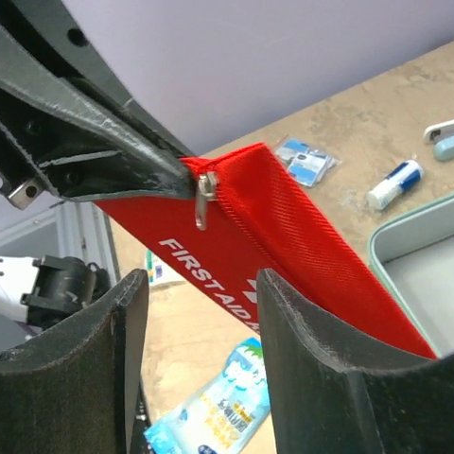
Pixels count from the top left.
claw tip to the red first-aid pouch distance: 30 millimeters.
